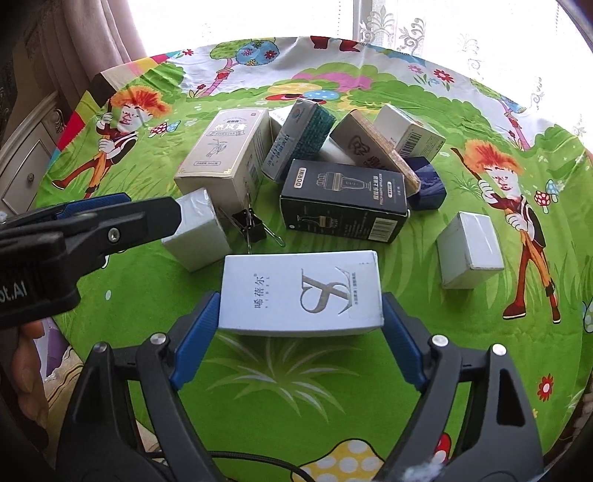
camera-nearest of pixel (351, 288) and pixel (165, 136): pixel (351, 288)
direct distance pixel (351, 288)–pixel (165, 136): 32.9cm
pixel (211, 169) depth from viewpoint: 14.8cm
